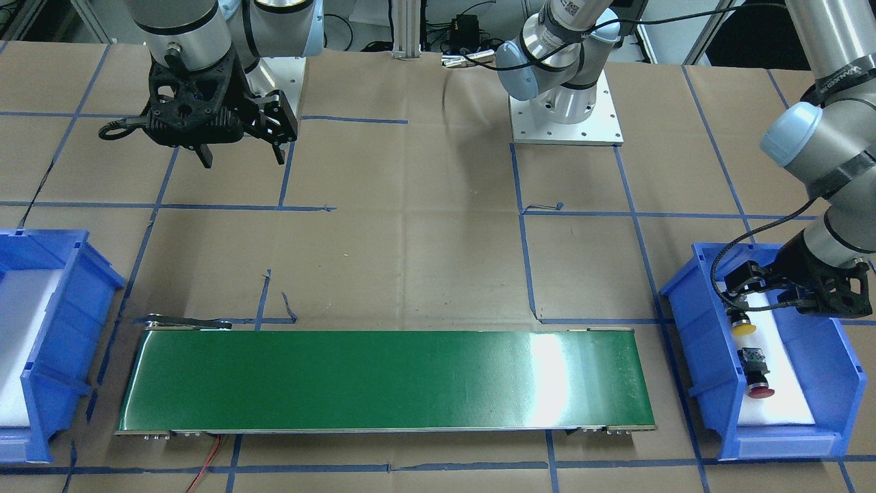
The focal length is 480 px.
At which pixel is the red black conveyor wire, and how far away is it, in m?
(217, 439), 0.732 m
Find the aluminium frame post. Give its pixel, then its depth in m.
(407, 14), 1.089 m
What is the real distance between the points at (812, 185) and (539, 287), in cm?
44.0
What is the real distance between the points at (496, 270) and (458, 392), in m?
0.267
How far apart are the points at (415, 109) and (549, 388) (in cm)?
69.5
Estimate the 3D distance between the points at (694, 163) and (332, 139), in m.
0.818
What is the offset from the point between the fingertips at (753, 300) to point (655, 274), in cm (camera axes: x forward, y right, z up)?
14.0, -9.8, 3.6
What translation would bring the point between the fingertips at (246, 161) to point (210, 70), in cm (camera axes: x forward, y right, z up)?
-16.3, 3.1, 5.8
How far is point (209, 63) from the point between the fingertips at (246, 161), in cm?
18.2
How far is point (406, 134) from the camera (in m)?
1.078
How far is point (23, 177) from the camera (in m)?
0.969
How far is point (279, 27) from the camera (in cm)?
90.8
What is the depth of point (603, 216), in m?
0.994
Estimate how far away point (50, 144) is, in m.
1.015
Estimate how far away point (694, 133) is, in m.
1.123
